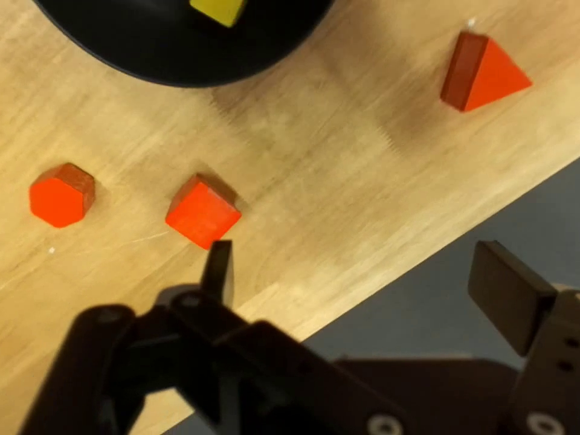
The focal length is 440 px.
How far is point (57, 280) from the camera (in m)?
0.36
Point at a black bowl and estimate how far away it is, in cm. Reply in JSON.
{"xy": [150, 37], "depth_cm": 27.1}
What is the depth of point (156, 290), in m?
0.38
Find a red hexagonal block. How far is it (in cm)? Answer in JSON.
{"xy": [61, 192], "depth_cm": 29.8}
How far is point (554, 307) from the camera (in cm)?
11.3
